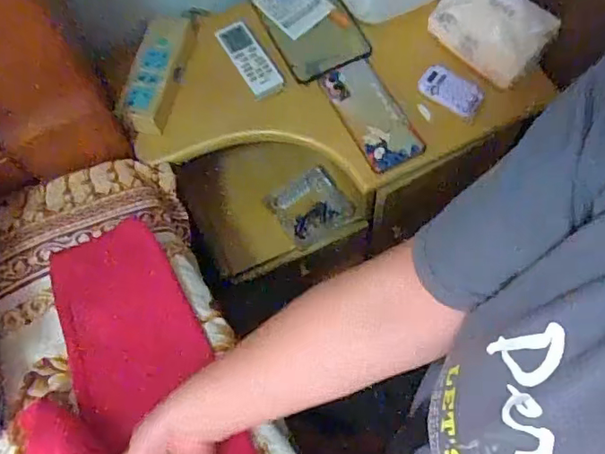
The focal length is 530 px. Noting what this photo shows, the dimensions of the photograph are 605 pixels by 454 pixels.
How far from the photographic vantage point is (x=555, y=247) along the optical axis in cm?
24.8

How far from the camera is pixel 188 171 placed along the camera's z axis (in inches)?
32.41

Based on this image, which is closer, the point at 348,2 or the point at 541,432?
the point at 541,432

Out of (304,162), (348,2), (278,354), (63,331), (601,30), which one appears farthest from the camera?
(304,162)

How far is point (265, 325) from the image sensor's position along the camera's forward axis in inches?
16.52

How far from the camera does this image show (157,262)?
0.602 m

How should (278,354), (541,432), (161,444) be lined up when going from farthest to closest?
(161,444) → (278,354) → (541,432)

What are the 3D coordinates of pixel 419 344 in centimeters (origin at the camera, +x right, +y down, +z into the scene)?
(8.0, 8.1, 36.1)

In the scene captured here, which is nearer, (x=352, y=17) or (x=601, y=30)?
(x=601, y=30)

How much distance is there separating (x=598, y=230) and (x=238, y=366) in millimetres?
280

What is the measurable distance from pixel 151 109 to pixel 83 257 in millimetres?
230

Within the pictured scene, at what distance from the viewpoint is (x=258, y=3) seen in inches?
31.99

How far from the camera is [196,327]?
22.99 inches

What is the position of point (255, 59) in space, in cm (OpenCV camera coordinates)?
(-6.3, -22.6, 74.2)

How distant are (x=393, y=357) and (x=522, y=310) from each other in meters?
0.133

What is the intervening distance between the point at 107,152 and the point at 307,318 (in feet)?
1.341

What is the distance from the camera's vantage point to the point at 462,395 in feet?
0.933

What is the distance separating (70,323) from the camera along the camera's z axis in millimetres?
575

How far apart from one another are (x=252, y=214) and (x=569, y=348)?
0.640 m

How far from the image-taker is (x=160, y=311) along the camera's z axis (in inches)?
23.05

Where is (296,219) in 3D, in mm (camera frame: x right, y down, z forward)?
(-9, -11, 831)

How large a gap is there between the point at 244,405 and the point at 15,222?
38.8 cm

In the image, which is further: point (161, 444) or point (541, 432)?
point (161, 444)
